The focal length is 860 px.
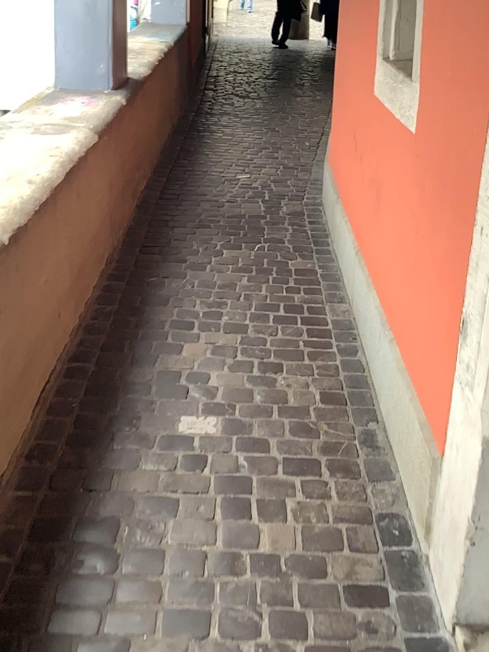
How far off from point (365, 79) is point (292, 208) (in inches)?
45.7

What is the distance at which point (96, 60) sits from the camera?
3952mm

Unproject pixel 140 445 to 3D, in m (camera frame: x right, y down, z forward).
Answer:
(-0.29, 0.33, 2.41)

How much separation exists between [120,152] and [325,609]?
2454mm

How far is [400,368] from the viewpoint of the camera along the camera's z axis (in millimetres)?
2317

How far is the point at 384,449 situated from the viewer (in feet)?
7.60

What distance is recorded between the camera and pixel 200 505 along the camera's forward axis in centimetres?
217

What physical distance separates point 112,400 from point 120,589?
31.8 inches

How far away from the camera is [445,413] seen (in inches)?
82.0

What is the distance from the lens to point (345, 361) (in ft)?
9.46

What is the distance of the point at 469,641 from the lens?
69.4 inches

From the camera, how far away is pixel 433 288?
215 cm

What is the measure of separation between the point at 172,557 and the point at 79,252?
130 cm

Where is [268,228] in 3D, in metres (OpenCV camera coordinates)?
(0.12, -0.48, 4.16)

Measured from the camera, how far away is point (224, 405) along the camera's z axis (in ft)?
8.59

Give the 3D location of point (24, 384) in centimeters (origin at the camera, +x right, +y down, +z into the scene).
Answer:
(-57, 15, 227)
